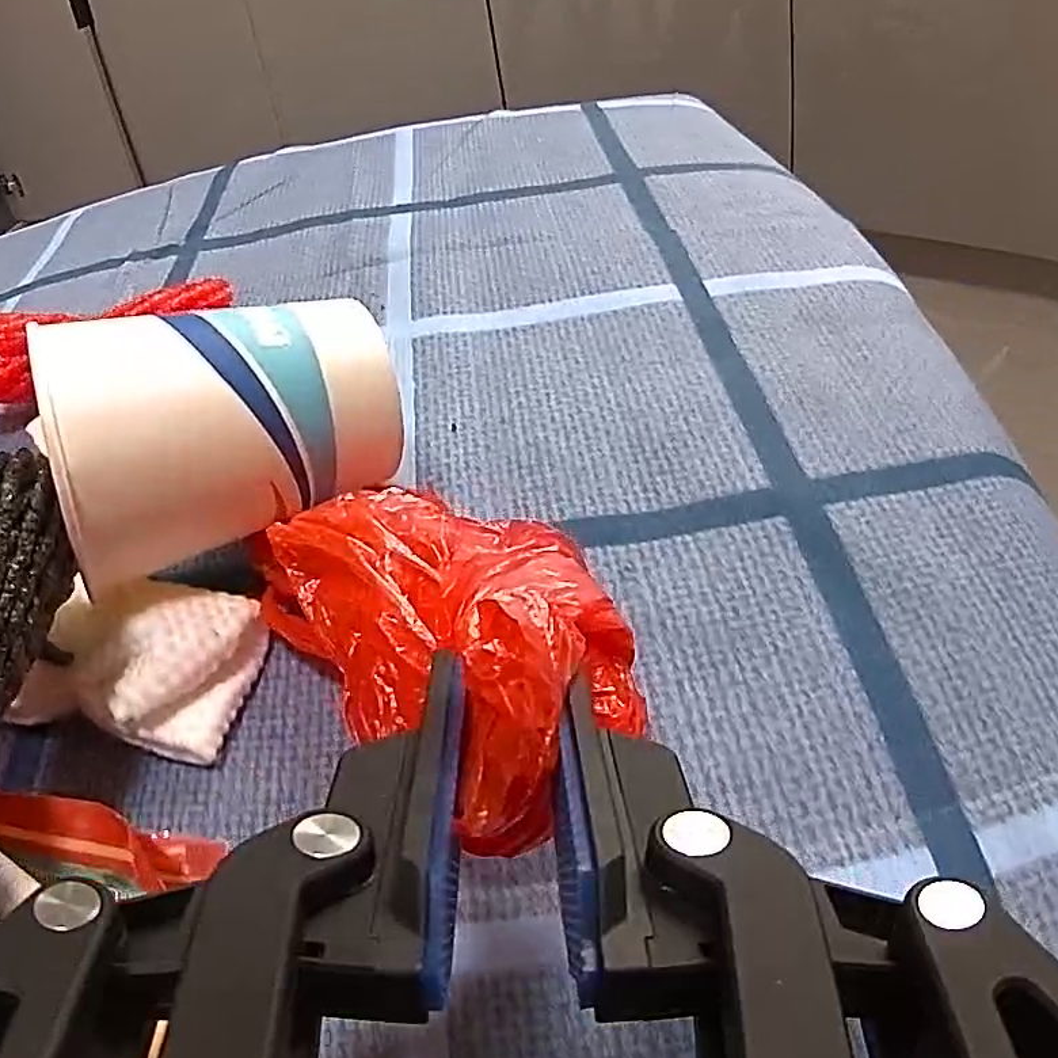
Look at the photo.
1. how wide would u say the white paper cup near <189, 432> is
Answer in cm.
The white paper cup near <189, 432> has a width of 4.8 centimeters.
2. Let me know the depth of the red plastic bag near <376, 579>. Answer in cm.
The distance between the lens and the red plastic bag near <376, 579> is 14.1 centimeters.
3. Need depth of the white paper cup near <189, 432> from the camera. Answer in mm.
The range from the camera to the white paper cup near <189, 432> is 164 millimeters.
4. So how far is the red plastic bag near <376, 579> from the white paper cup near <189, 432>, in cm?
The distance of the red plastic bag near <376, 579> from the white paper cup near <189, 432> is about 5.5 centimeters.
